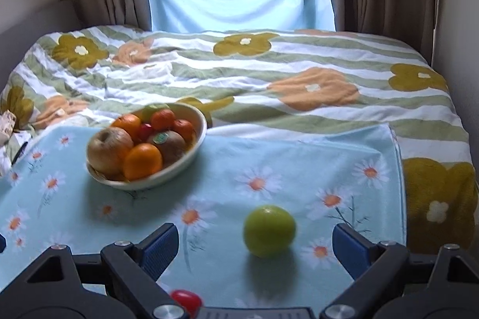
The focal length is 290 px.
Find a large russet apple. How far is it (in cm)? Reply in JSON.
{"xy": [108, 148], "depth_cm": 37.4}
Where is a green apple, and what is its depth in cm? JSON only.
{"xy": [269, 226], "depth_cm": 28.0}
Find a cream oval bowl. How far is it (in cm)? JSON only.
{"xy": [182, 111], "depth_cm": 49.0}
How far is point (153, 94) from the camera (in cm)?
100.4
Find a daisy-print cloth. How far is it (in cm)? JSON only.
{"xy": [346, 178], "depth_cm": 37.4}
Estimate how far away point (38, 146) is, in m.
0.51
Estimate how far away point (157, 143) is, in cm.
40.6
